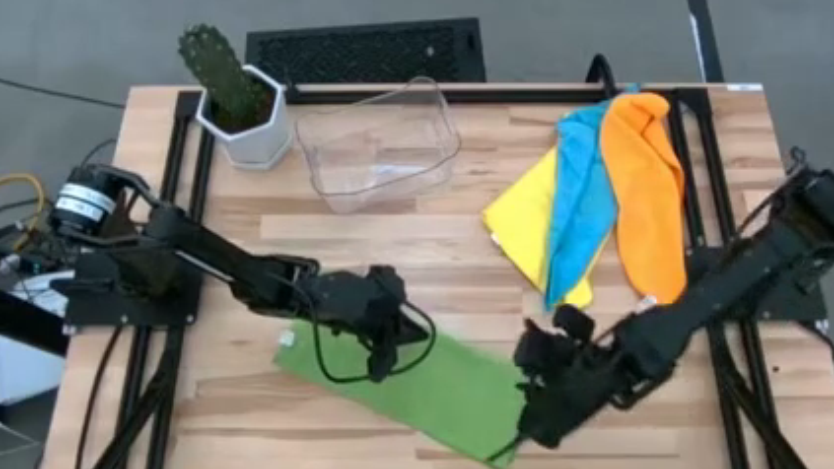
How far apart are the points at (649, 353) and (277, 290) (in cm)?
46.4
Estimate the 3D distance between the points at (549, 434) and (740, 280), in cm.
30.9
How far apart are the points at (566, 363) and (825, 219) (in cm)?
33.7
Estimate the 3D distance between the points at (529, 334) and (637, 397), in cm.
15.9
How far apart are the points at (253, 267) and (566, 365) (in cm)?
41.6
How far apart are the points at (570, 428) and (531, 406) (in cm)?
11.2
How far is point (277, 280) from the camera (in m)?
0.824
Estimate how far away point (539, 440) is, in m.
0.791
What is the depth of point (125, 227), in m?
0.768
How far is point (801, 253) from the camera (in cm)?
62.6
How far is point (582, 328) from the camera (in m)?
0.865
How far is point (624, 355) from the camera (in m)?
0.699
